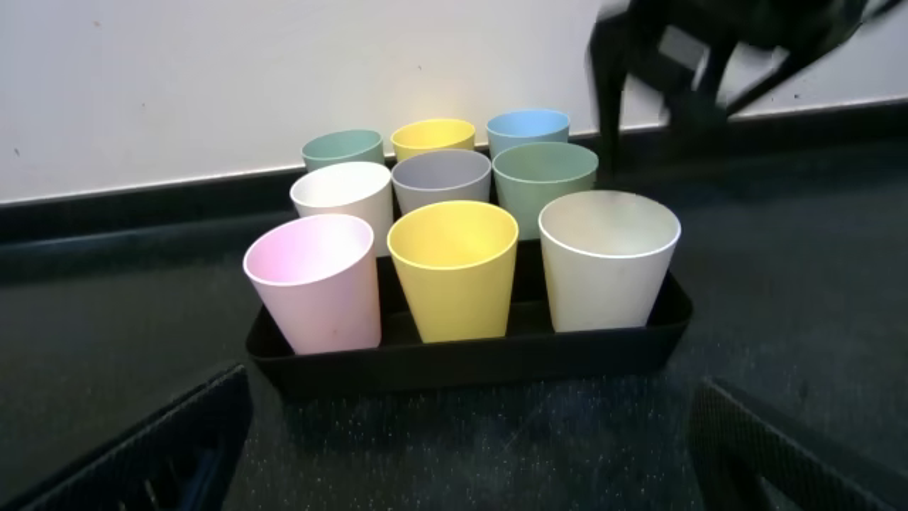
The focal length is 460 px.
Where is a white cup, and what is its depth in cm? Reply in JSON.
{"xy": [610, 232], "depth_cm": 28.0}
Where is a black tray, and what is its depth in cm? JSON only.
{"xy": [536, 354], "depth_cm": 26.8}
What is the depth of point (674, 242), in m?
0.233
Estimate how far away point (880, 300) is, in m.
0.307
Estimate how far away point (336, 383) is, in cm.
28.0
